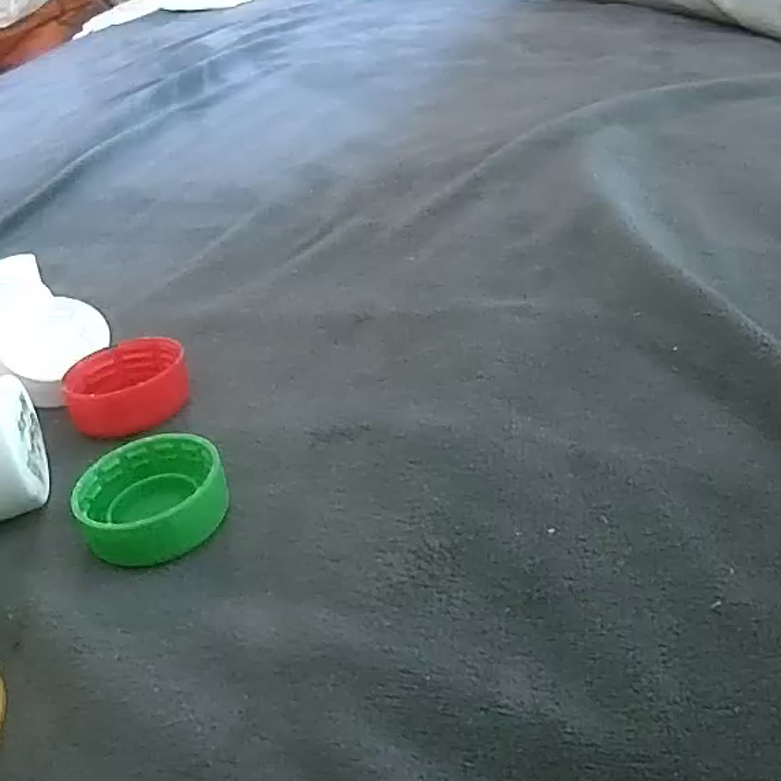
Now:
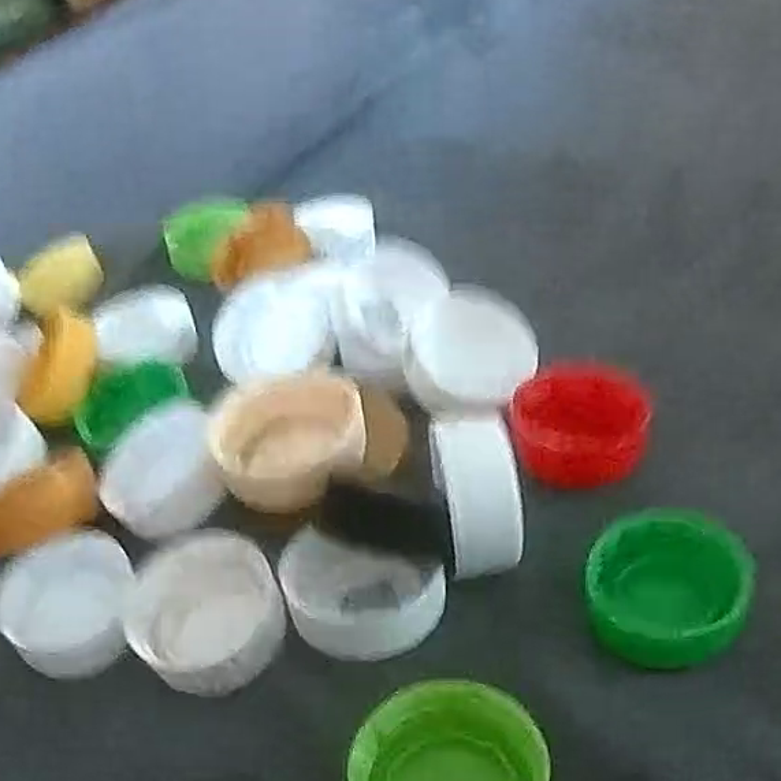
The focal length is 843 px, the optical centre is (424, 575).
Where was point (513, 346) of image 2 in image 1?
[89, 335]
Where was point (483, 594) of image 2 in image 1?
[16, 530]
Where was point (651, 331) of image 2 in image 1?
[235, 307]
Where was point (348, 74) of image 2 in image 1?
[71, 151]
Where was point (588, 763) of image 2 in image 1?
[54, 654]
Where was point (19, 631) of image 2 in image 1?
out of view
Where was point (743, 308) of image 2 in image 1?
[331, 273]
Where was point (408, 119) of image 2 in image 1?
[105, 181]
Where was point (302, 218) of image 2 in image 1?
out of view
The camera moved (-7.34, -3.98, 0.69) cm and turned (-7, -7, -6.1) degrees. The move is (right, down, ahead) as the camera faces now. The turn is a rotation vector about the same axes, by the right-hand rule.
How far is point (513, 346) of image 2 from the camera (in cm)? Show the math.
Match in image 1: (89, 335)
Lens distortion: too large to triangulate
Estimated depth ≈ 18.8 cm
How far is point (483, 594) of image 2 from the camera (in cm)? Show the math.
Match in image 1: (16, 530)
Lens distortion: too large to triangulate
Estimated depth ≈ 15.7 cm
